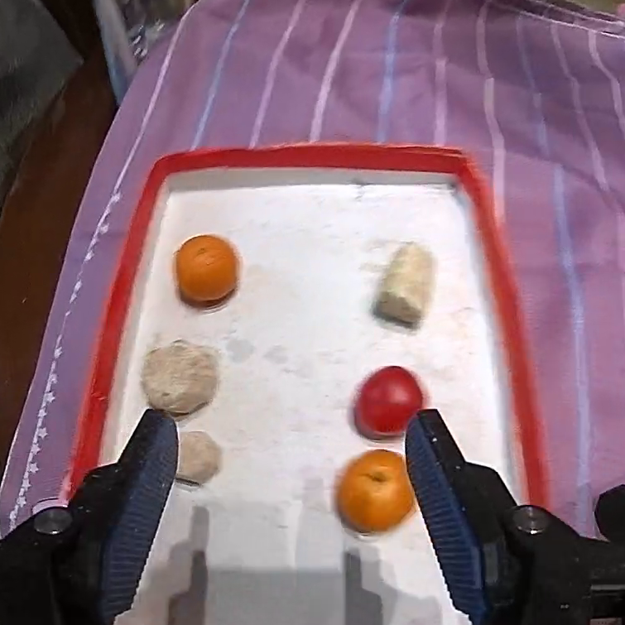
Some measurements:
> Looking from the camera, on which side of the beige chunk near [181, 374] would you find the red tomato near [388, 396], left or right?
right
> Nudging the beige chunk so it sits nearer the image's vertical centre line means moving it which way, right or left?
right
